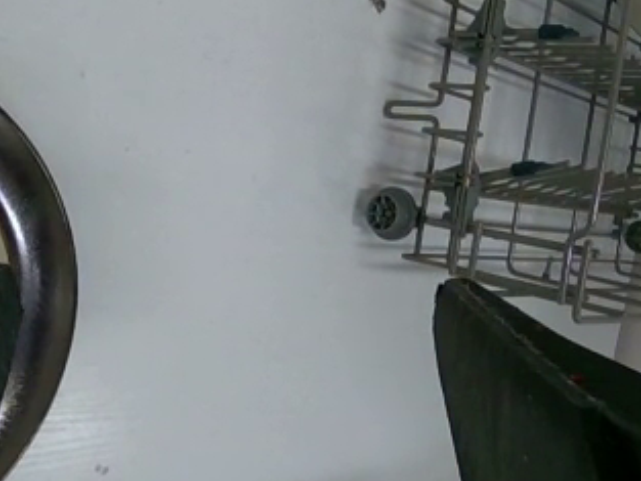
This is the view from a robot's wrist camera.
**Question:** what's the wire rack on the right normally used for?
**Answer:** It holds dishes, usually while they're being washed.

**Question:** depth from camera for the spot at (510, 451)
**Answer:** 4.2 inches

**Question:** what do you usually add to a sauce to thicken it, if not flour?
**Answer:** cornstarch mixed with cold water

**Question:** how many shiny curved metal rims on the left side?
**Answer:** just one

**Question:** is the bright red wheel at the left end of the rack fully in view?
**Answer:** It's in view, but it's grey, not red

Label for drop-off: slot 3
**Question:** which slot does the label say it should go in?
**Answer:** slot 3

